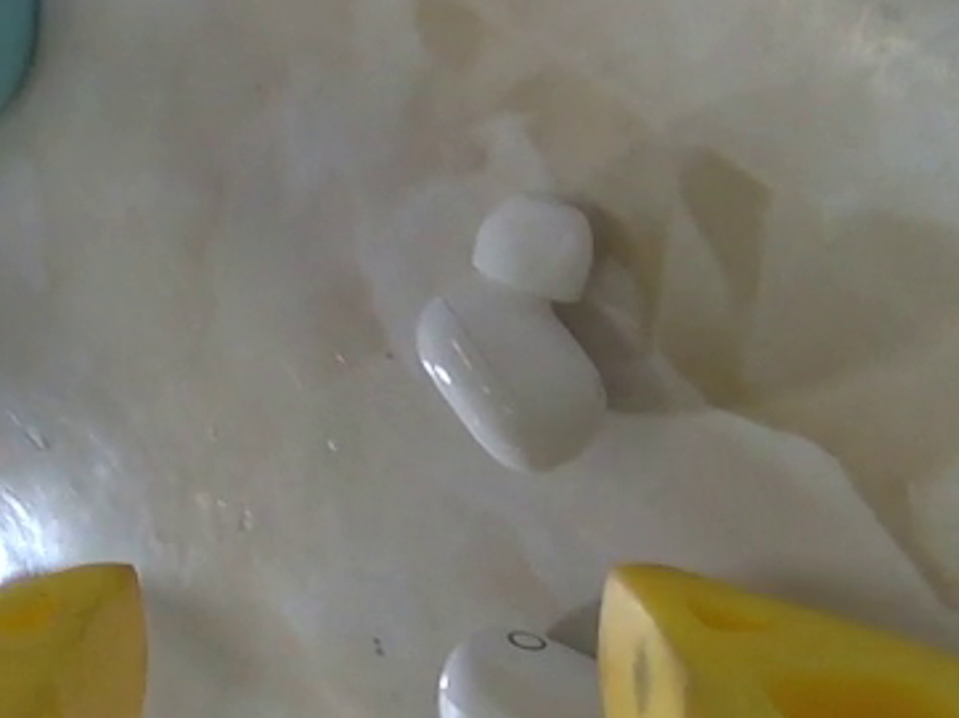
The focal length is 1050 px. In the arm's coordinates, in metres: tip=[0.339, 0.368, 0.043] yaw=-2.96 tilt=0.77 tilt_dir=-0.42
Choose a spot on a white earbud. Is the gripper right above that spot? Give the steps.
White earbud: pixel (512, 361)
Spot straight below the gripper: (534, 529)
Gap right in the picture ≈ 0.005 m (as if seen from straight overhead; perspective puts the point's pixel left of the landing spot)
Gap up in the picture ≈ 0.020 m
Picture right, in the arm's axes = (cos(yaw), sin(yaw)) = (cos(-2.96), sin(-2.96)) = (-0.984, -0.181)
Picture up, in the arm's axes = (-sin(yaw), cos(yaw)) = (0.181, -0.984)
Move = gap right × picture right + gap up × picture up = 0.005 × (-0.984, -0.181) + 0.020 × (0.181, -0.984) = (-0.001, -0.021) m
Goal = tip + move = (0.339, 0.368) + (-0.001, -0.021) = (0.338, 0.347) m
Length of the move = √((-0.001)² + (-0.021)²) = 0.021 m
Lined up (within 0.02 m)? 0.021 ≥ 0.02, so no
